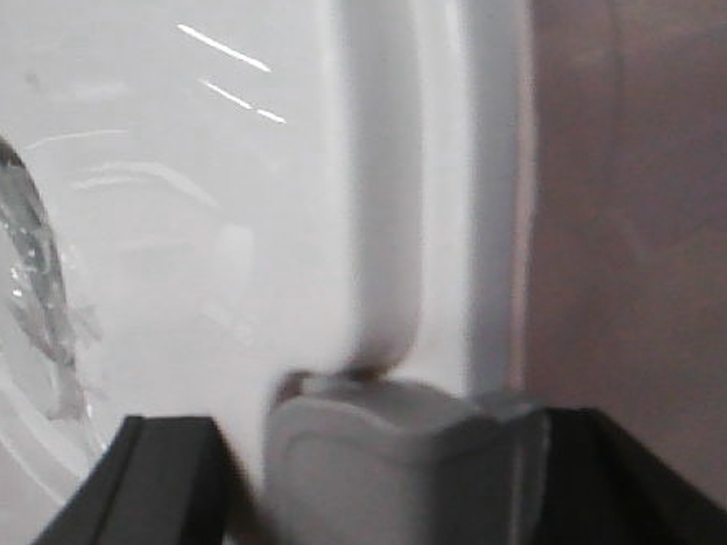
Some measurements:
1. need distance the point at (400,512) to the point at (484,433)
I need it in m.
0.012m
2. What's the range from the camera to the point at (448,83)? I need it in m.
0.084m
3. Checking: how far is the point at (709,501) from my camera right now? I need it in m.
0.089m
4. The point at (400,512): less than 0.04m from camera? Yes or no?
No
